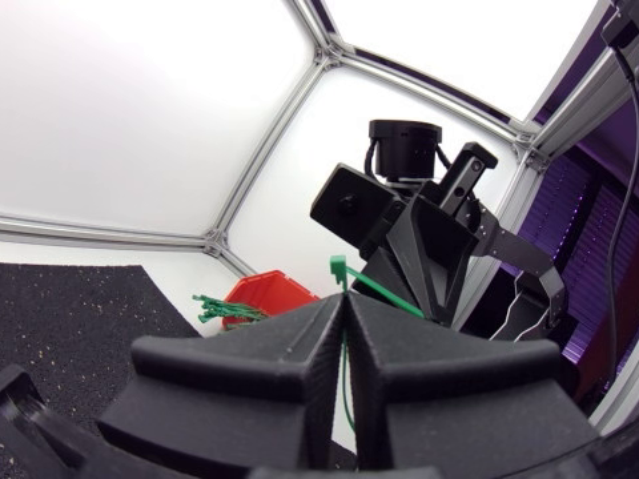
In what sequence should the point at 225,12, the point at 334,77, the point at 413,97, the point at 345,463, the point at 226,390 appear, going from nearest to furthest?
the point at 226,390
the point at 345,463
the point at 225,12
the point at 413,97
the point at 334,77

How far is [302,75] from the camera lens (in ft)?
2.868

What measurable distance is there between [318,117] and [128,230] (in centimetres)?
64.3

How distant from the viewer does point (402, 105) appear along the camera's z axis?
798mm

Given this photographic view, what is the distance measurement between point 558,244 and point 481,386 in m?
2.775

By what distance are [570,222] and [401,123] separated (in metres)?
2.679

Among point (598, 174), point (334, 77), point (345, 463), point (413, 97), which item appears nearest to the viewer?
point (345, 463)

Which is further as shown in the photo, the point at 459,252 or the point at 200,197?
the point at 200,197

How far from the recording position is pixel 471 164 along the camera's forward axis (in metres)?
0.162

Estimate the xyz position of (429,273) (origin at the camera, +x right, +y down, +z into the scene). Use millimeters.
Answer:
(48, 15, 126)

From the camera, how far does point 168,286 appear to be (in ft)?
2.047

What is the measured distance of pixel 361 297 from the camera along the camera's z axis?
0.101 m

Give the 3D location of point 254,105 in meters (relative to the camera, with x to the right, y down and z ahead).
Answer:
(-0.193, -0.383, 0.801)

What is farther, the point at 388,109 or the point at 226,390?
the point at 388,109

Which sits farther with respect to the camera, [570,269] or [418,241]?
[570,269]

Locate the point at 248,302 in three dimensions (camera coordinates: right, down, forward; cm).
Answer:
(-16.7, 14.8, 68.1)

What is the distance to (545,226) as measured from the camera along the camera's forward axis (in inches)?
79.94

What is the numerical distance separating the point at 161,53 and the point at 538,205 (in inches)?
106.23

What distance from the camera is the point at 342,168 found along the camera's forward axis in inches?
7.85

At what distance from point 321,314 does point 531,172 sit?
811 millimetres

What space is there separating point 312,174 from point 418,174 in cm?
66.1

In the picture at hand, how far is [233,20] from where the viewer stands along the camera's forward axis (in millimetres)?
546

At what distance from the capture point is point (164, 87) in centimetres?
52.9
